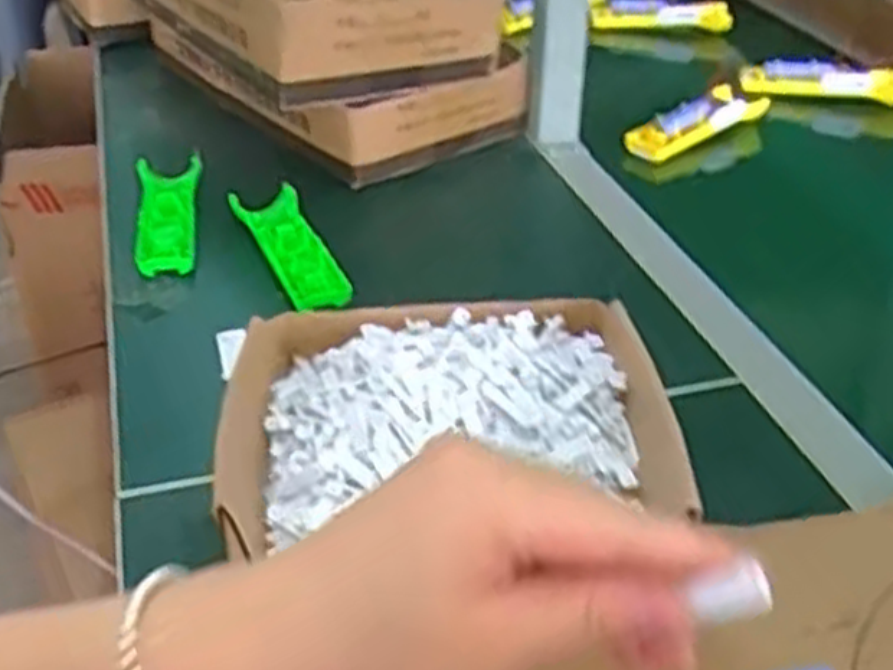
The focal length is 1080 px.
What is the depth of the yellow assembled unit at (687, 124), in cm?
105.3
